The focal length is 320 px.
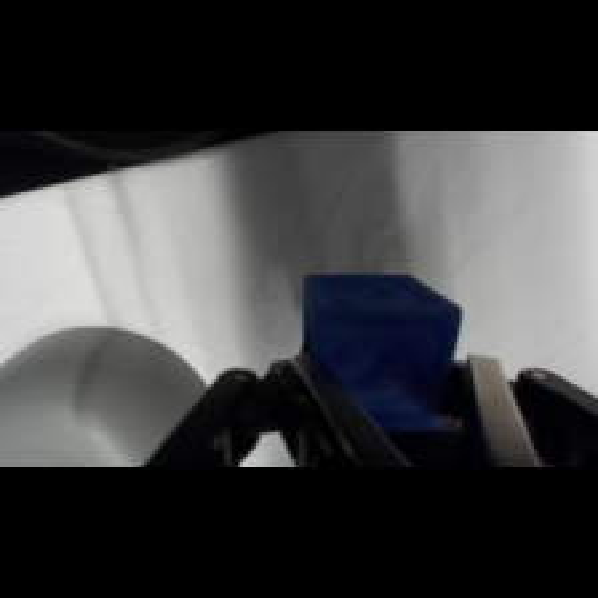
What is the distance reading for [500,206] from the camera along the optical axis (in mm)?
208

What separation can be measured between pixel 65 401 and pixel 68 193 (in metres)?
0.13

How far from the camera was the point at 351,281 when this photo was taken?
150 millimetres

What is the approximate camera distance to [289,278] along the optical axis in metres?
0.22

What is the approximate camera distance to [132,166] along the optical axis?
0.662ft

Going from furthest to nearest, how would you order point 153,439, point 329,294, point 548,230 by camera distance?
point 548,230 > point 153,439 > point 329,294

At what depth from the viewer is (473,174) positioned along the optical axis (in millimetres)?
204

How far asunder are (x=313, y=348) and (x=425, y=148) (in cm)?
15.8

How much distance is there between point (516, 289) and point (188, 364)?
0.23 metres

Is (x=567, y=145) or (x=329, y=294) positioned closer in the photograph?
(x=329, y=294)

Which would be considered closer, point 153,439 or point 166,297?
point 153,439

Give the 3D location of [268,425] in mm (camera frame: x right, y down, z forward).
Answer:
(-11, 41, 108)

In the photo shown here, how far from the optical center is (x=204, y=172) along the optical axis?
0.665ft

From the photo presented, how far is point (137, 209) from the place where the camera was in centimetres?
20.7

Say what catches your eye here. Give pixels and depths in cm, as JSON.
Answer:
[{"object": "blue cube", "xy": [377, 351], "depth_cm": 11.9}]

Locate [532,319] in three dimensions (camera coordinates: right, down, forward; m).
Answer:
(0.160, 0.011, 0.223)

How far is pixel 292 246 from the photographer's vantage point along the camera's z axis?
212mm

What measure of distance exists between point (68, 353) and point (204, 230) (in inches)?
4.50
